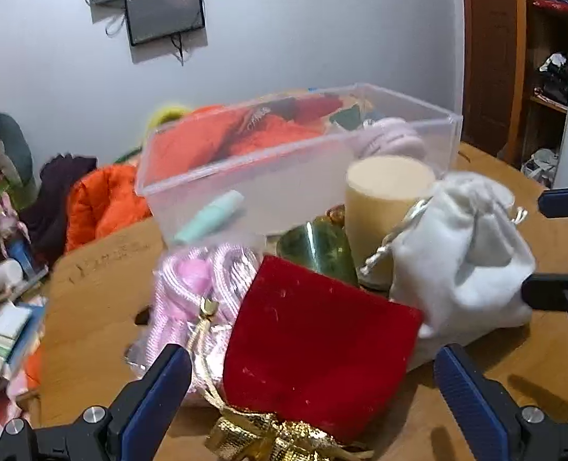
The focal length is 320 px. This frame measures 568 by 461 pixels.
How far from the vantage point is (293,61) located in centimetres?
171.6

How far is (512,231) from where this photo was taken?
0.140 metres

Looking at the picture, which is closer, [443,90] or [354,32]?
[354,32]

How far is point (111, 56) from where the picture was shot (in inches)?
52.77

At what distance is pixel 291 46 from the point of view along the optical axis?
1.666 meters

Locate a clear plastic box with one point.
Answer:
(292, 165)

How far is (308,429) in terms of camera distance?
0.106 meters

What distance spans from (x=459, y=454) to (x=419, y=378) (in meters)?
0.046

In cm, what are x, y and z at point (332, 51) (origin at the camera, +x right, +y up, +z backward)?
(27.1, 110.7, -175.1)

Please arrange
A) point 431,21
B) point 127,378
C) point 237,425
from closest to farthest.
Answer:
point 237,425
point 127,378
point 431,21

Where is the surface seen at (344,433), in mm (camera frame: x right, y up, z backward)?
(22, -80, -108)

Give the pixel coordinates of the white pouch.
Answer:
(461,255)

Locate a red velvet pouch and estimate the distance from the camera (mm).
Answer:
[319, 355], 119 mm

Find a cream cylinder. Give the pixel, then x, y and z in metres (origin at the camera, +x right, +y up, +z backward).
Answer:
(387,203), at (0.052, 0.014, -0.158)

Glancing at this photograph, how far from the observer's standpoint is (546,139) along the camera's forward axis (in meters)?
1.282

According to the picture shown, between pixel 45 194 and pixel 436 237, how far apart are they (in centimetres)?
102.1

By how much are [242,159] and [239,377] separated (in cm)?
12.6

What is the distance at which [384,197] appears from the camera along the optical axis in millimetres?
158

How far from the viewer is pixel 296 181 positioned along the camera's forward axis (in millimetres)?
218

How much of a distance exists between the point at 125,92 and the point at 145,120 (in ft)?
0.681

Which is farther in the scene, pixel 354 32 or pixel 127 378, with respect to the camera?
pixel 354 32
